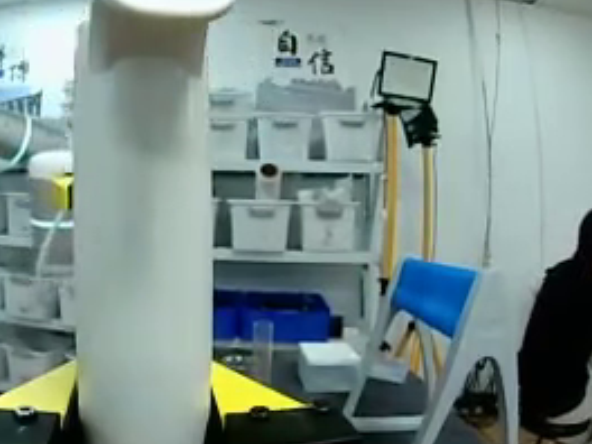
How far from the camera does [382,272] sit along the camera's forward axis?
2.159 meters

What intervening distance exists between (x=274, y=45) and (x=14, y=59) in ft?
5.786

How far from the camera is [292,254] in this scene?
218.8cm

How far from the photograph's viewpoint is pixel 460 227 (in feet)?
9.233

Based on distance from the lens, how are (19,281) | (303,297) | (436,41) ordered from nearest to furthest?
(19,281) → (303,297) → (436,41)

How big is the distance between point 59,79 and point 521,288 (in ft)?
10.809

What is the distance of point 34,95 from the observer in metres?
2.628

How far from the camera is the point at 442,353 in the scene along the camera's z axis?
109.37 inches

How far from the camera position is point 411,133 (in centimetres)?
249.1

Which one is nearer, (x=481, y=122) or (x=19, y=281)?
(x=19, y=281)

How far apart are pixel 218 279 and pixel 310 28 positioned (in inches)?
64.12

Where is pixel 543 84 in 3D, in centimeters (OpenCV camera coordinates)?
(181.2, -88.2, 290.7)

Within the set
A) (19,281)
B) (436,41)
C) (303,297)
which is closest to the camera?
(19,281)

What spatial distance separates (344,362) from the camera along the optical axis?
873 mm

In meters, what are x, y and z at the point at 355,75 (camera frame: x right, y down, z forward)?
(0.396, -0.873, 2.797)

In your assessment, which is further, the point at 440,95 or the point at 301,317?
the point at 440,95

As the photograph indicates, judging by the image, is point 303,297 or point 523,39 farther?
point 523,39

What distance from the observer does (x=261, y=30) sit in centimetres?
276.2

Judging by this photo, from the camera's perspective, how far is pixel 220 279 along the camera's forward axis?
8.971ft

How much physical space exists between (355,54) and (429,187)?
3.225 feet

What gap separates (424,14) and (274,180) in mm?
1715

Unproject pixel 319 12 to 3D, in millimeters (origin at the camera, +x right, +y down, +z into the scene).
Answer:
(211, -1294, 2793)

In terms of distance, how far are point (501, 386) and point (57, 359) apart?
7.585 feet
